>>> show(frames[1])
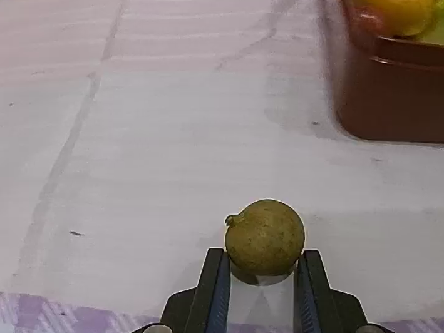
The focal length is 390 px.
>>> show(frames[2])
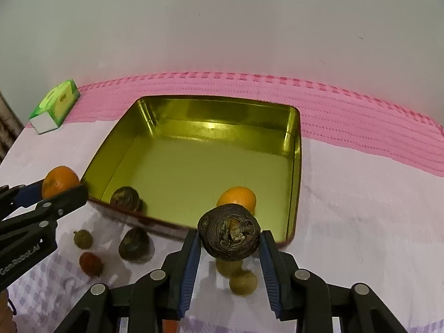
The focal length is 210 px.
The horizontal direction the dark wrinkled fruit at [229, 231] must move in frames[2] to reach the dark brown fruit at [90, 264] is left.
